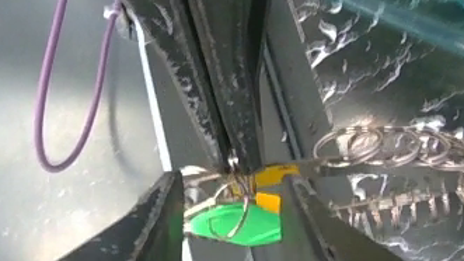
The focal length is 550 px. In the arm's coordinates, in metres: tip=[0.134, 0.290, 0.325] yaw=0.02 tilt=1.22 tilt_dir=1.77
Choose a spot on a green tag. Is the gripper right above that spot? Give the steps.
Green tag: pixel (212, 223)
Where the gripper would land: (242, 185)
Offset right in the image ≈ -0.018 m
Offset up in the image ≈ -0.009 m
Image right, in the arm's axes = (cos(yaw), sin(yaw)) = (cos(0.02), sin(0.02)) = (1.000, 0.020)
Image up, in the arm's axes = (-sin(yaw), cos(yaw)) = (-0.020, 1.000)
Move = offset right × image right + offset up × image up = -0.018 × (1.000, 0.020) + (-0.009) × (-0.020, 1.000) = (-0.018, -0.009) m
Target = tip + move = (0.134, 0.290) + (-0.018, -0.009) = (0.116, 0.281) m
Length of the move = √((-0.018)² + (-0.009)²) = 0.02012 m
Lined up (within 0.02 m)? 0.02012 ≥ 0.02, so no
